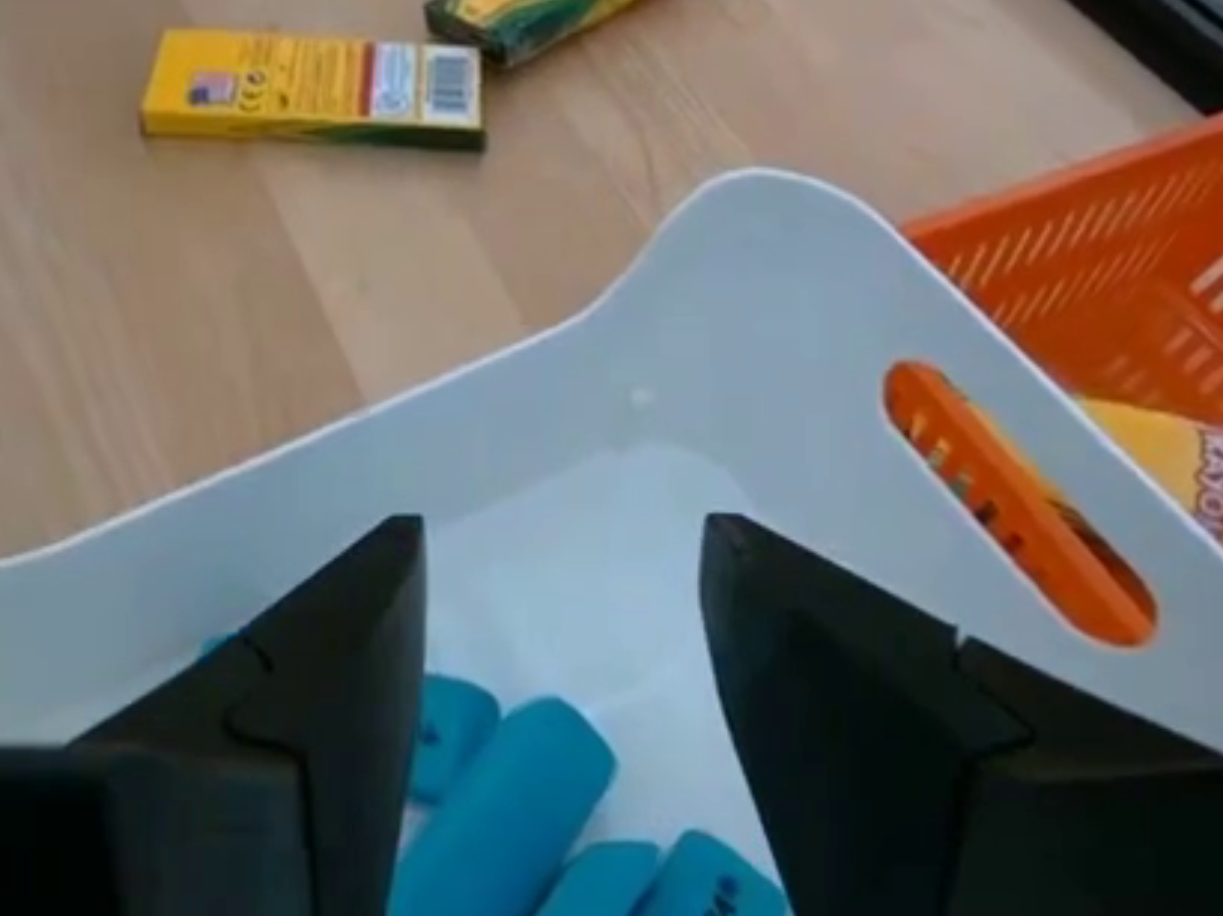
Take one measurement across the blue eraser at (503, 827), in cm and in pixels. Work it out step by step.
Physical size ≈ 2.3 cm
Edges: (450, 790), (558, 865)
Apparent size = √((558 − 450)² + (865 − 790)²) = 131 px
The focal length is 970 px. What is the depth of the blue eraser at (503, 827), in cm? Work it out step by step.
Distance from the camera = focal length × physical size ÷ apparent size = 970 × 2.3 ÷ 131 = 17.0 cm
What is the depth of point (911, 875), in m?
0.065
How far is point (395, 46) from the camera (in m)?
0.289
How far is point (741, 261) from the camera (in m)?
0.178
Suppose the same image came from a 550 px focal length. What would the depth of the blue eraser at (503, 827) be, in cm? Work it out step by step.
Distance from the camera = focal length × physical size ÷ apparent size = 550 × 2.3 ÷ 131 = 9.7 cm
